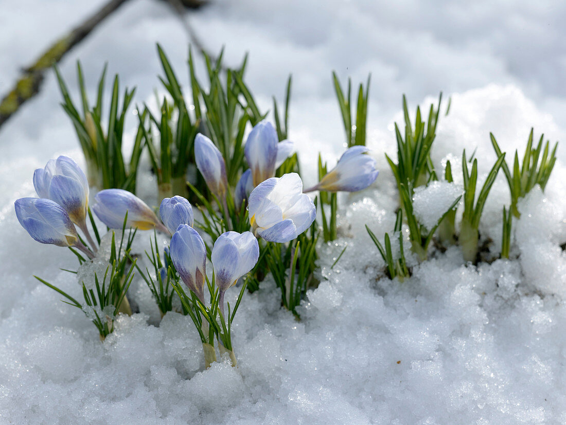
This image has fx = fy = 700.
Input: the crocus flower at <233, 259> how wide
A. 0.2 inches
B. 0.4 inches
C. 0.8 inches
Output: C
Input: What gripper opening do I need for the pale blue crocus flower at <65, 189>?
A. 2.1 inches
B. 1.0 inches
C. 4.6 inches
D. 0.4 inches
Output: B
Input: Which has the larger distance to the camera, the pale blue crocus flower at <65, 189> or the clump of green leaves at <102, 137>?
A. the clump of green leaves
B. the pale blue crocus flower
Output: A
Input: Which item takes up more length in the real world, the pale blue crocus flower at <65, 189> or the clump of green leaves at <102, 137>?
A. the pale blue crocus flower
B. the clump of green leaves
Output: B
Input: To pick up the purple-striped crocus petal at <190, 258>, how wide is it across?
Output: 0.6 inches.
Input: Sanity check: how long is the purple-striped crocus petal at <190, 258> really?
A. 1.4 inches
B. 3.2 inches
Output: A
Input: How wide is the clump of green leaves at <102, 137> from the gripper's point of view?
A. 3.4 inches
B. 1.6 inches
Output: B
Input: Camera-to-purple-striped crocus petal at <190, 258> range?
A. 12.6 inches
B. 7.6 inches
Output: A
